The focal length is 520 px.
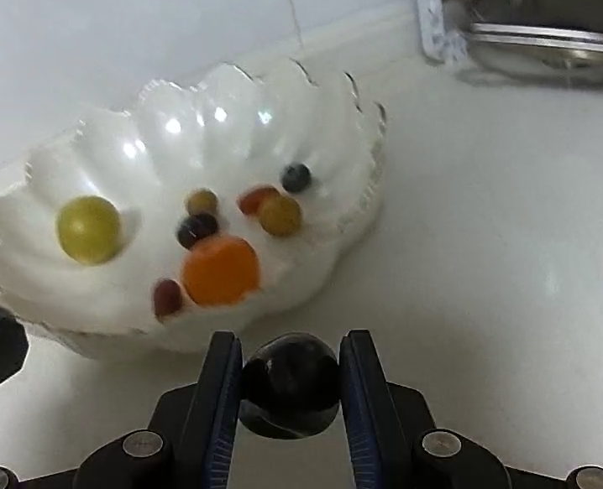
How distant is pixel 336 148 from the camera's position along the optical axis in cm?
35.4

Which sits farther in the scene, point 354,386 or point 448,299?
point 448,299

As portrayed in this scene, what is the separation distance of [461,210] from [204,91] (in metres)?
0.238

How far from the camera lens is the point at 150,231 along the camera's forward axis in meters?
0.378

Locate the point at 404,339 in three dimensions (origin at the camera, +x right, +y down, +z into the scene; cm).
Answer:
(5.5, 5.1, 27.1)

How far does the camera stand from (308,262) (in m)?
0.238

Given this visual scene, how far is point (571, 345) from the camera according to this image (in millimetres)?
240

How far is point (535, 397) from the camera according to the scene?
0.740ft

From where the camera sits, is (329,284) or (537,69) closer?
(329,284)

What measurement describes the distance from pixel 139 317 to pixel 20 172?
216mm

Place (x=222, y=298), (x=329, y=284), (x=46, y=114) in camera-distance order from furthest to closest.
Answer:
(x=46, y=114), (x=329, y=284), (x=222, y=298)

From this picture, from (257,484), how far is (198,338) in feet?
0.248

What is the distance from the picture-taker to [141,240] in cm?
37.2

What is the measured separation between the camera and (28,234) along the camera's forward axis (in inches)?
13.68

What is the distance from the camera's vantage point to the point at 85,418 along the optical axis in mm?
271

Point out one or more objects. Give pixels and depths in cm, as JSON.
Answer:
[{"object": "white speckled countertop", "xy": [577, 302], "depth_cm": 25.9}, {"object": "glossy dark round fruit", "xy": [289, 383], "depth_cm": 11.3}]

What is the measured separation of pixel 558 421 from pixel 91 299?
29.0 centimetres

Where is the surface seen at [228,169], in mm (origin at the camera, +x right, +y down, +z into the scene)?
(-60, -60, 414)
